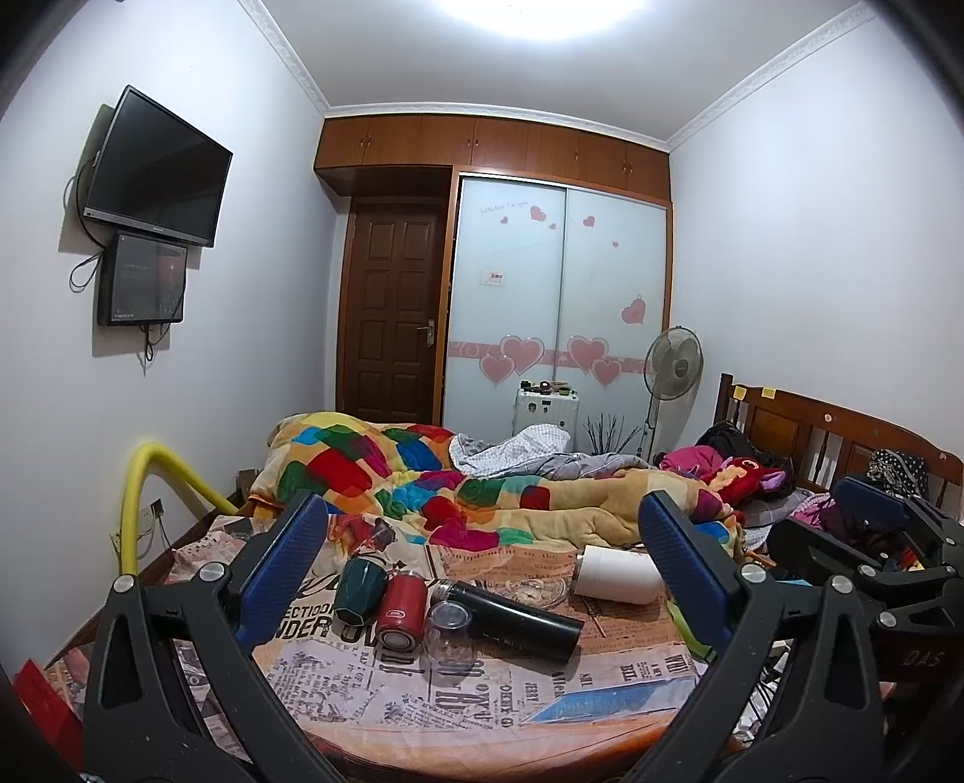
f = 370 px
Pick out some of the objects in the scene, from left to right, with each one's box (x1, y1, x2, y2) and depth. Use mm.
1. colorful patchwork blanket: [251, 412, 740, 554]; 1112 mm
2. brown wooden door: [315, 116, 370, 169]; 2044 mm
3. dark green tumbler: [333, 556, 389, 626]; 448 mm
4. brown wooden door: [339, 204, 445, 423]; 2872 mm
5. brown wooden door: [363, 114, 421, 165]; 2064 mm
6. red tumbler: [376, 569, 428, 652]; 389 mm
7. brown wooden door: [416, 114, 475, 166]; 2082 mm
8. clear glass jar: [422, 601, 475, 674]; 356 mm
9. black thermos bottle: [431, 580, 583, 663]; 385 mm
10. white sliding wardrobe: [442, 176, 666, 451]; 2306 mm
11. brown wooden door: [472, 118, 529, 170]; 2100 mm
12. brown wooden door: [525, 123, 579, 179]; 2120 mm
13. white cylindrical bottle: [571, 546, 663, 604]; 475 mm
14. brown wooden door: [578, 132, 627, 189]; 2139 mm
15. brown wooden door: [626, 143, 671, 201]; 2167 mm
16. electric standing fan: [644, 326, 703, 459]; 1858 mm

